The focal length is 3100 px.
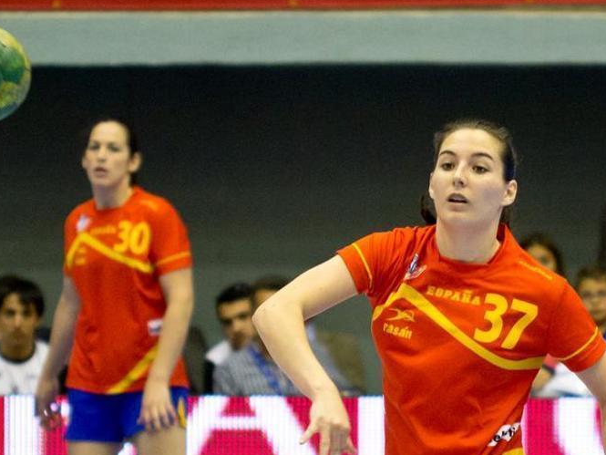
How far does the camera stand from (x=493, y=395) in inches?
303

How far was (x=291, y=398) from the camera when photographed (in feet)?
46.3

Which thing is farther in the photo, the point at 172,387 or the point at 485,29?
the point at 485,29

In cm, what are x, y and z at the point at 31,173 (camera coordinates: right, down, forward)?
(-176, -35, 2011)

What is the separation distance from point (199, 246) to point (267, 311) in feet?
42.0

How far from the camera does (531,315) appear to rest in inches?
302

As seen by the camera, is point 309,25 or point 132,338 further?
point 309,25

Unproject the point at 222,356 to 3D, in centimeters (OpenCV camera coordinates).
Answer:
(-43, 69, 1674)

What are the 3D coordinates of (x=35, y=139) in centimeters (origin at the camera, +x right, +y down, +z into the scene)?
(-174, -57, 2011)

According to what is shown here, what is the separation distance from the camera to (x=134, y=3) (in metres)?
17.7

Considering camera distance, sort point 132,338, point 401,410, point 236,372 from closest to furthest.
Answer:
point 401,410, point 132,338, point 236,372

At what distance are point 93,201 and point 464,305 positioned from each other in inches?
201

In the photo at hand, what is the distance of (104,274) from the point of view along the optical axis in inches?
480

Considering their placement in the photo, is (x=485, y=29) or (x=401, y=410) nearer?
(x=401, y=410)

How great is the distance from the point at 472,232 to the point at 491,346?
28 centimetres

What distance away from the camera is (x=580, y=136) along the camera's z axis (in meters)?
19.7

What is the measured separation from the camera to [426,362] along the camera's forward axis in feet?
25.0

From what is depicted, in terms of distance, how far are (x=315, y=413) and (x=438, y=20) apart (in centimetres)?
1093

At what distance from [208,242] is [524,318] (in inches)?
487

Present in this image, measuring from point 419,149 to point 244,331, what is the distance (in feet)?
10.9

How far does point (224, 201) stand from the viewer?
20011 mm

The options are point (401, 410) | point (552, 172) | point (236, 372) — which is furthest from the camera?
point (552, 172)

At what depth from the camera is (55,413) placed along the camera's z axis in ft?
41.8
